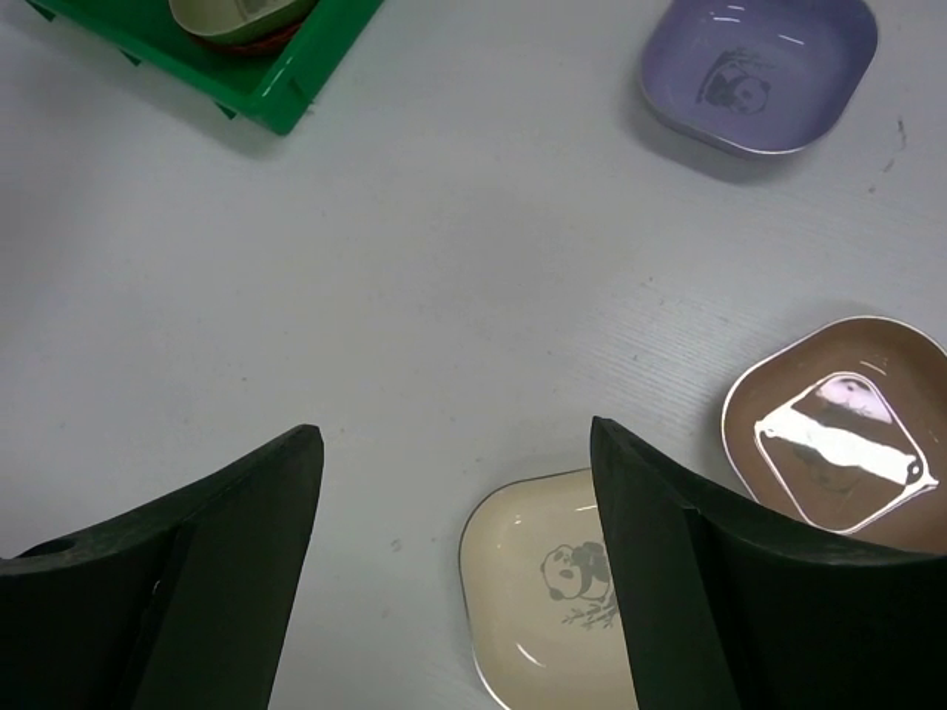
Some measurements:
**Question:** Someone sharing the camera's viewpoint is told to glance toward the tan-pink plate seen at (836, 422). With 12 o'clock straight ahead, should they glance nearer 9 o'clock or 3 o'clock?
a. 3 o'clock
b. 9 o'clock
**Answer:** a

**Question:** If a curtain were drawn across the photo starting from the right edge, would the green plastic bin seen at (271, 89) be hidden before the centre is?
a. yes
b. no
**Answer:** b

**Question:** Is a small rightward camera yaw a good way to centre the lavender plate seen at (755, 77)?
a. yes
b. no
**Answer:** a

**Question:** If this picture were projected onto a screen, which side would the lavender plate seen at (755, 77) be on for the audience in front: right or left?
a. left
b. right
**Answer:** b

